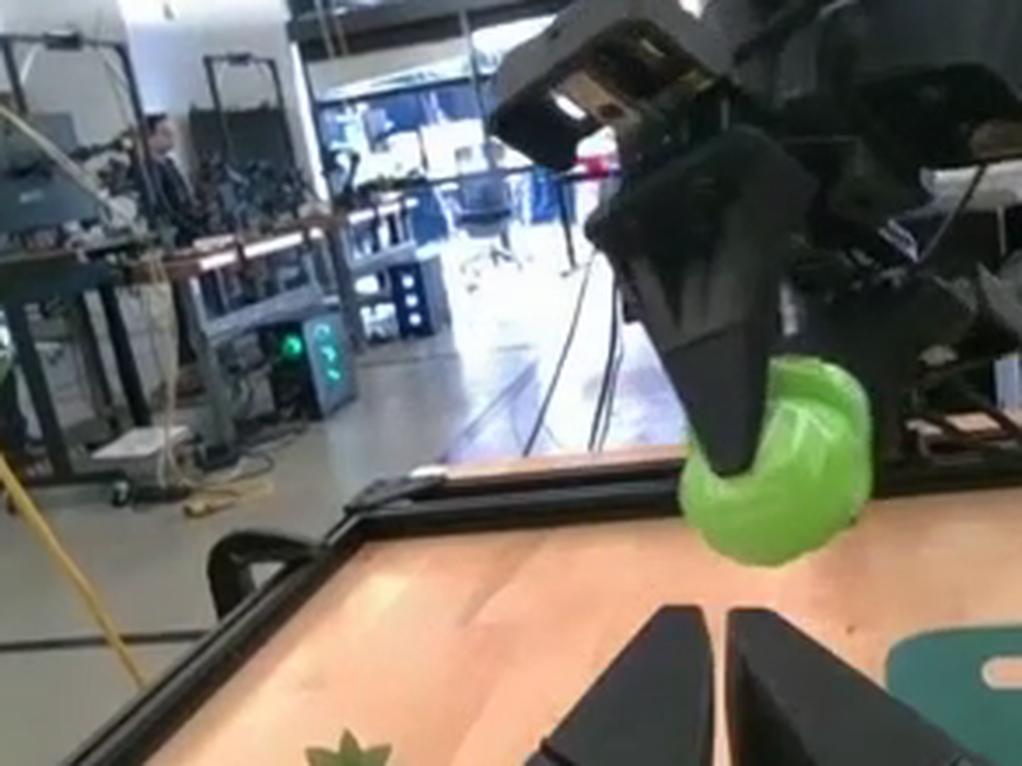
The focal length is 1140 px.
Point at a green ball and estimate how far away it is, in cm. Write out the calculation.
Location: (768, 512)
Edges: (707, 542), (864, 392)
Apparent span = √((864 − 707)² + (542 − 392)²) = 217 px
True span ≈ 5.4 cm
Distance from the camera = focal length × true span / apparent span = 1140 × 5.4 / 217 = 28.4 cm
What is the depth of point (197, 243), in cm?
454.9
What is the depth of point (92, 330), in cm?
455.2
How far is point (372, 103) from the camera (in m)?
5.033
